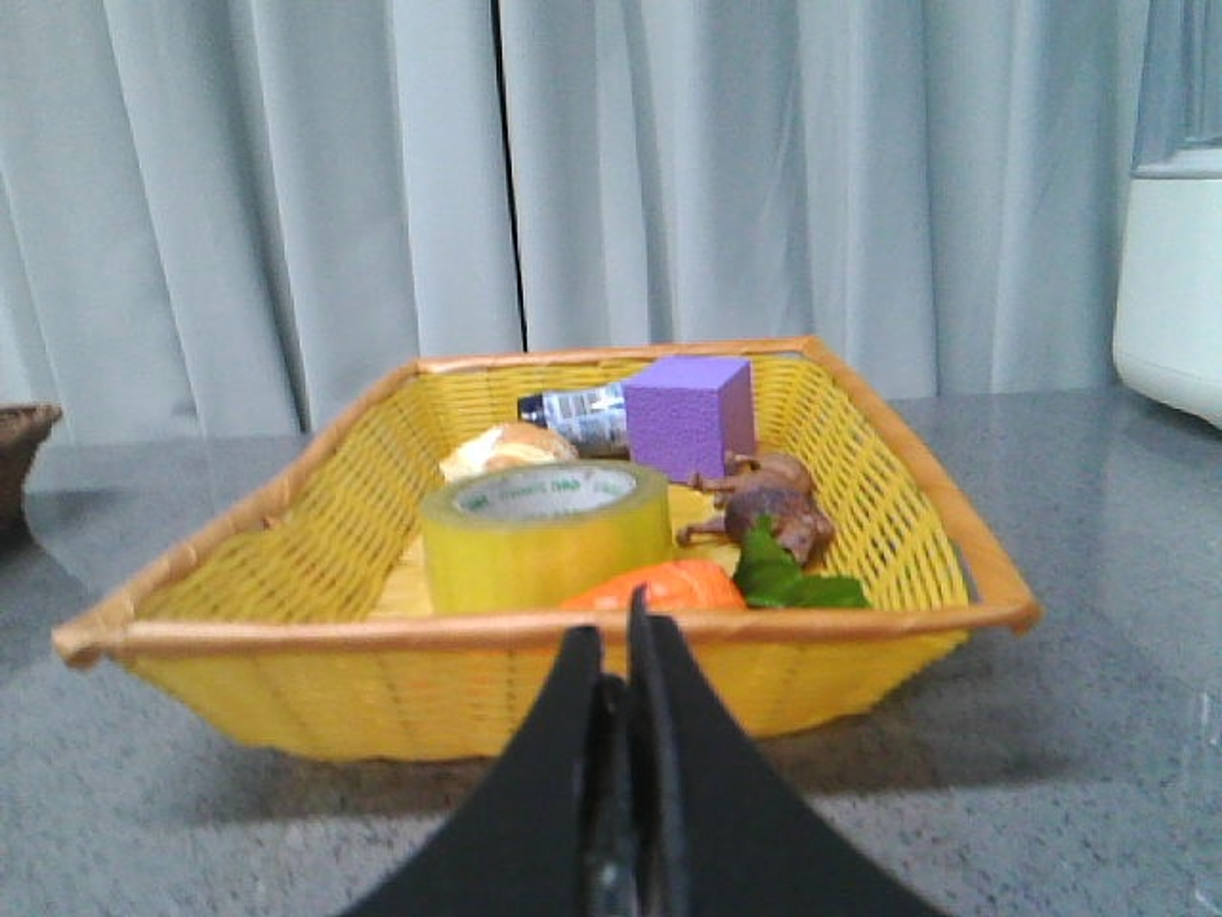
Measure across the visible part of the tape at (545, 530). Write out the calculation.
Actual size ≈ 10.3 cm
Edges: (425, 553), (669, 518)
Size in pixels = √((669 - 425)² + (553 - 518)²) = 246 px
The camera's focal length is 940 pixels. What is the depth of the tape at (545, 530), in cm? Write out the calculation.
Depth = focal length · actual size / size in pixels = 940 · 10.3 / 246 = 39.4 cm
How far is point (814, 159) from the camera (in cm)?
73.6
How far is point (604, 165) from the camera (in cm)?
74.2
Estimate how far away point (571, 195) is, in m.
0.740
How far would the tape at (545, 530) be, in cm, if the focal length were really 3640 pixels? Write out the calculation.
Depth = focal length · actual size / size in pixels = 3640 · 10.3 / 246 = 152.4 cm
